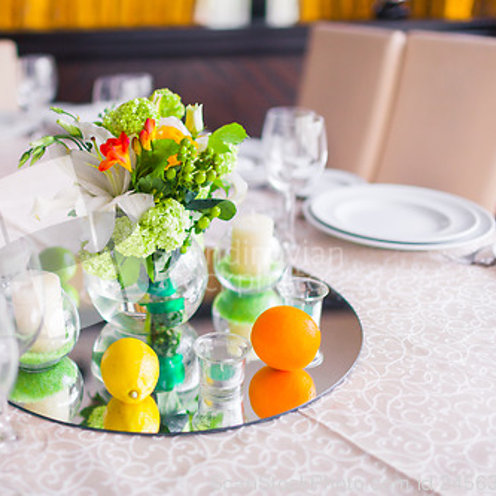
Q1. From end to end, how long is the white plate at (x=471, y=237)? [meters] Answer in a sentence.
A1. The object referred to as the white plate at (x=471, y=237) is roughly 0.254 meters long.

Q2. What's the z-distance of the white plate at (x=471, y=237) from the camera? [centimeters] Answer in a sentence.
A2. The camera is separated from the white plate at (x=471, y=237) by 132.9 centimeters.

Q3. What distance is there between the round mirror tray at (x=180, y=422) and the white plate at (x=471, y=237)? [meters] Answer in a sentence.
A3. The round mirror tray at (x=180, y=422) and the white plate at (x=471, y=237) are 0.558 meters apart.

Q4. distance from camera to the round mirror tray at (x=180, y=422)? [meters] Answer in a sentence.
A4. From where the picture was taken, the round mirror tray at (x=180, y=422) is about 0.995 meters away.

